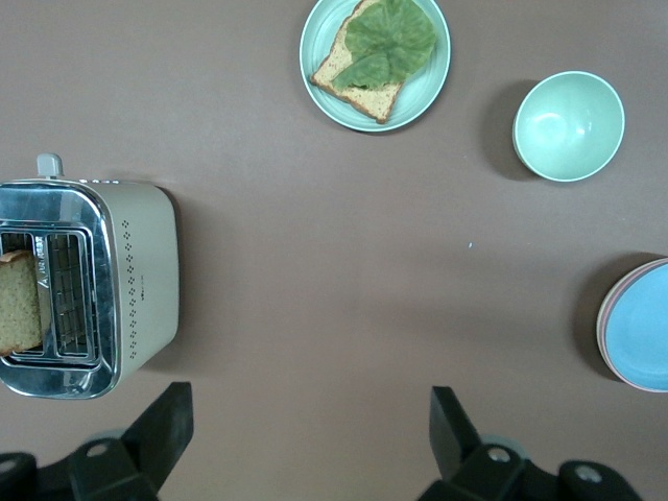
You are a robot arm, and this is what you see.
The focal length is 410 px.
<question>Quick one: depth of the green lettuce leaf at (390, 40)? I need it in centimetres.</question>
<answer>Somewhere near 53.2 centimeters.</answer>
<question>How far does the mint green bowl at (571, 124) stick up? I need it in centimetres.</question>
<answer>I'd say 4.4 centimeters.</answer>
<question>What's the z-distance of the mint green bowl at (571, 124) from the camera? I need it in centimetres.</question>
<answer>Estimated at 53.9 centimeters.</answer>
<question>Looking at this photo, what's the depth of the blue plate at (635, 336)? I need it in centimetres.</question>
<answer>Estimated at 56.5 centimeters.</answer>
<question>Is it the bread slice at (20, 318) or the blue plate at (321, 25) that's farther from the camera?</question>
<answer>The blue plate is further.</answer>
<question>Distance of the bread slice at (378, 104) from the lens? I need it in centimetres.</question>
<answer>Roughly 55.2 centimeters.</answer>
